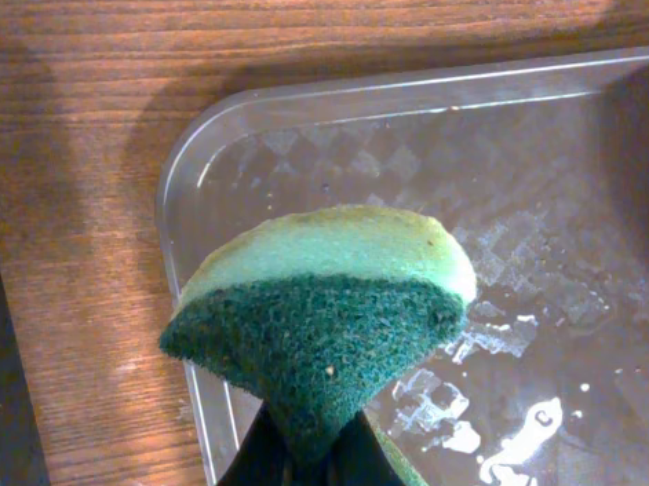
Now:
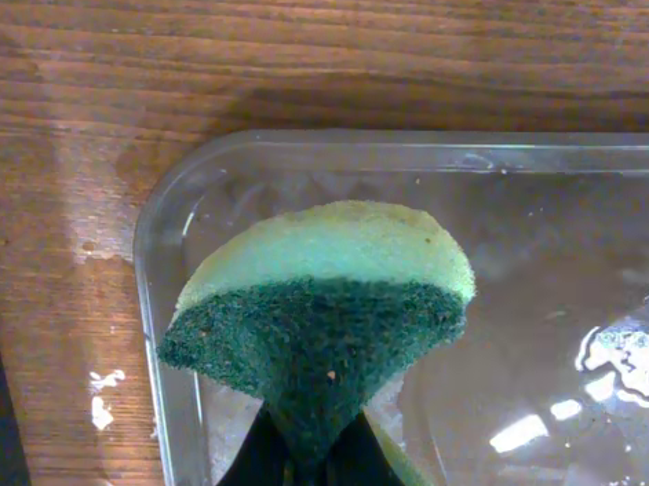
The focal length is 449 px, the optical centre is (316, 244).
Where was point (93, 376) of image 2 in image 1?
[114, 363]
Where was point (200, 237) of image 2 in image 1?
[208, 203]
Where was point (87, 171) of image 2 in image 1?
[100, 156]
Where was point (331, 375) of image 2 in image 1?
moved
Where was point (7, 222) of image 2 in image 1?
[24, 216]
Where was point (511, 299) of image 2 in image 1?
[481, 219]
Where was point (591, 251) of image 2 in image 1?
[534, 167]
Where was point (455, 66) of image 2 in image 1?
[399, 32]
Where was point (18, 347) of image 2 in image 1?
[37, 345]
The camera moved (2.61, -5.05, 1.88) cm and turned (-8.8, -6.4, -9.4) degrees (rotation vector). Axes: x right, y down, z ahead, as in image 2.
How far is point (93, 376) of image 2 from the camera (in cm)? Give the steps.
Match in image 1: (114, 363)
Lens distortion: small
With the camera's turn undone = (114, 363) rotated by (8.8, 6.4, 9.4) degrees = (165, 260)
Shift in y = 260 − 376 = -116 px
Pixels from centre = 260 − 244 = 16 px
Depth = (focal length × move down − pixels from centre × move ahead) ÷ shift = (449 × (-5.05) − 16 × 1.88) ÷ (-116) = (-2267.45 − 30.08) ÷ (-116) = -2297.53 ÷ (-116) = 19.8 cm
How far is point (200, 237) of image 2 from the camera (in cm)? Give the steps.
Match in image 1: (208, 203)
Lens distortion: small
With the camera's turn undone = (208, 203) rotated by (8.8, 6.4, 9.4) degrees = (271, 120)
Shift in y = 120 − 237 = -117 px
Pixels from centre = 120 − 244 = -124 px
Depth = (focal length × move down − pixels from centre × move ahead) ÷ shift = (449 × (-5.05) − (-124) × 1.88) ÷ (-117) = (-2267.45 − (-233.12)) ÷ (-117) = -2034.33 ÷ (-117) = 17.4 cm
